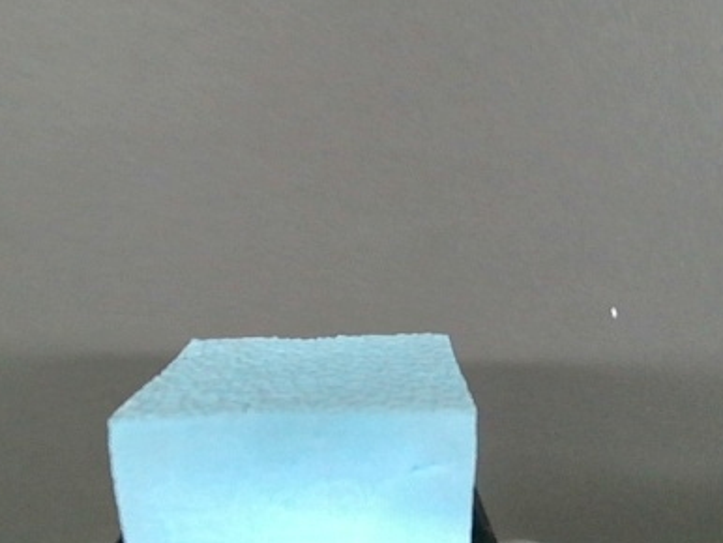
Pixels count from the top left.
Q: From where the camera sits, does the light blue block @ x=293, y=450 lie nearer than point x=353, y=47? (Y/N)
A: Y
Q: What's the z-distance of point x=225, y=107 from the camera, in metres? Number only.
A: 0.261
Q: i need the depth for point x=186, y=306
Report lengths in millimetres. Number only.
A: 269
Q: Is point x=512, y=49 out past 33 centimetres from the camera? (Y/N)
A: N
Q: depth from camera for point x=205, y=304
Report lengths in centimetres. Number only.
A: 26.9
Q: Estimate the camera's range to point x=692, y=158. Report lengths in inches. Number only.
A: 10.2
